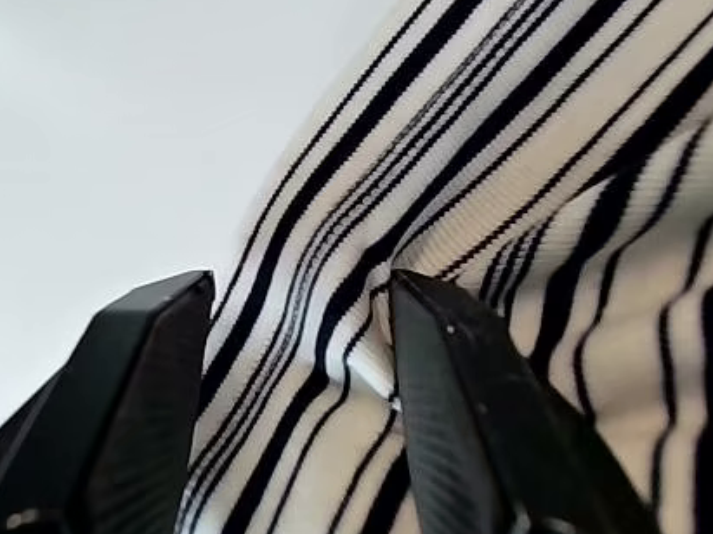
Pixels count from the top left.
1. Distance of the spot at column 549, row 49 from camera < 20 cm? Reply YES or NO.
YES
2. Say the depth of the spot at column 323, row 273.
10.8 cm
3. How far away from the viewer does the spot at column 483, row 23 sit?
10.3 cm
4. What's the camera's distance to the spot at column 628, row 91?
9.4 cm
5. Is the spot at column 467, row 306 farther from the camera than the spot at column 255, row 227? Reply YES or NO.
NO
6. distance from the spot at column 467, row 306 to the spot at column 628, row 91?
5.0 cm
